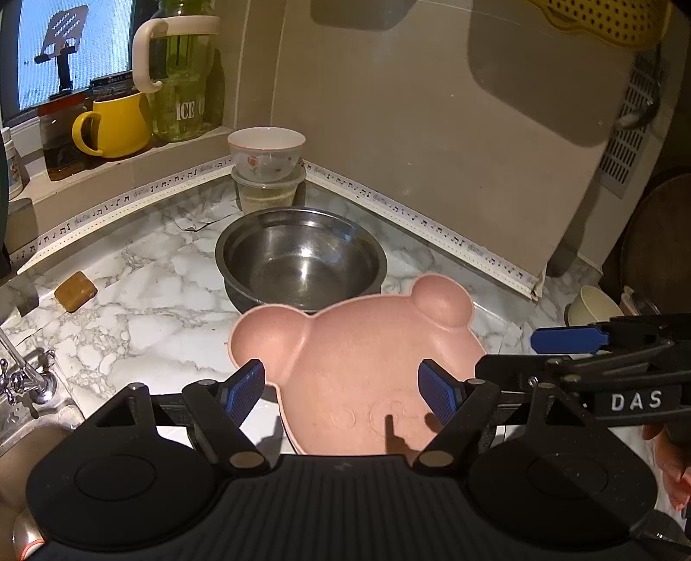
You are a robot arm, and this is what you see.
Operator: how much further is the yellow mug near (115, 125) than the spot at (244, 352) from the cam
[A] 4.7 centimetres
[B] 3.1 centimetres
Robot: A
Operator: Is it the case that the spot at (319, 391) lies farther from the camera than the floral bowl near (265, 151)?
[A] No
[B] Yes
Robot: A
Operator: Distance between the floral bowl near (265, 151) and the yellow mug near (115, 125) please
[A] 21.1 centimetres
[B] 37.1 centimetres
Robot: A
